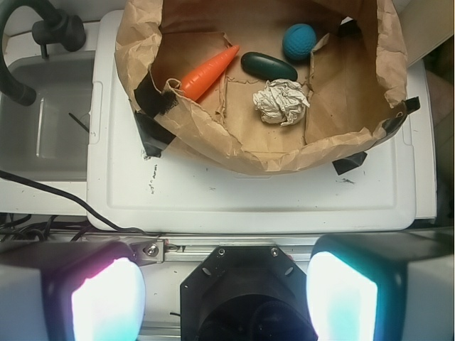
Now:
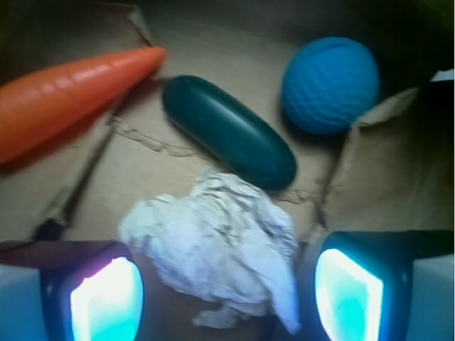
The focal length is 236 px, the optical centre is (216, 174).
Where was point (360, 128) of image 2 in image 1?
[313, 52]
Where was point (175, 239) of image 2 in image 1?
[270, 97]
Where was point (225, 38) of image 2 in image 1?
[254, 33]
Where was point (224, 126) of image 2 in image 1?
[269, 65]
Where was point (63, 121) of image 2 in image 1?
[213, 80]
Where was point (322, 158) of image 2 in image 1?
[304, 69]
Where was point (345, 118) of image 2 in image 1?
[307, 51]
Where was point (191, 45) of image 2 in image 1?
[242, 40]
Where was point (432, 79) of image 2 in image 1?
[340, 24]
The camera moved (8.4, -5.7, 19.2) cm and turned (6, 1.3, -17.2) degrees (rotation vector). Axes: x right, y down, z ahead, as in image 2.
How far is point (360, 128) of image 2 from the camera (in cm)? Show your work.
In image 1: (313, 52)
Lens distortion: too large to triangulate
Depth ≈ 9.1 cm
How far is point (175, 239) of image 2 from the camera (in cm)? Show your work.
In image 1: (270, 97)
Lens distortion: small
With the camera's turn undone = (270, 97) rotated by (-6, -1.3, 17.2) degrees = (279, 141)
Parallax in x = 279 - 175 = 104 px
Pixels from centre = 279 - 216 = 63 px
Depth = (focal length · move right - pixels from centre · move ahead) / parallax = (236 · 8.4 - 63 · 19.2) / 104 = (1982.4 - 1209.6) / 104 = 772.8 / 104 = 7.4 cm
